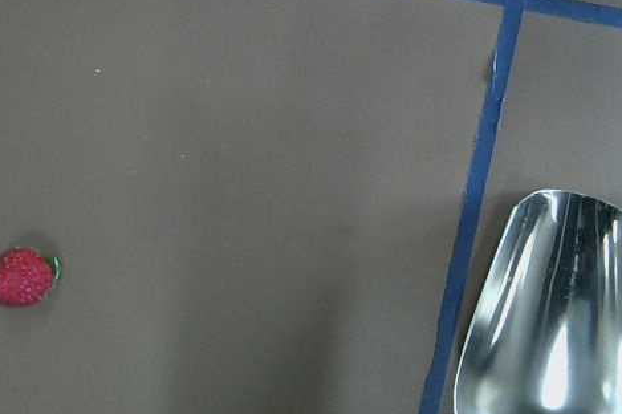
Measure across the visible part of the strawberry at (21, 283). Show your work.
Real size ≈ 2.9 cm
Endpoints: (21, 248), (21, 305)
Size in the image = 305 - 248 = 57 px
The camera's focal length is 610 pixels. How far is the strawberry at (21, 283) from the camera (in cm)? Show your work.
Depth = focal length × real size / size in the image = 610 × 2.9 / 57 = 31.0 cm
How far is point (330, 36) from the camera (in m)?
0.328
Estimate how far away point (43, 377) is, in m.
0.338
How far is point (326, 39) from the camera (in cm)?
32.8
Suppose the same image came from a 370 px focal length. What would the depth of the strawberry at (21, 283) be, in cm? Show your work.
Depth = focal length × real size / size in the image = 370 × 2.9 / 57 = 18.8 cm
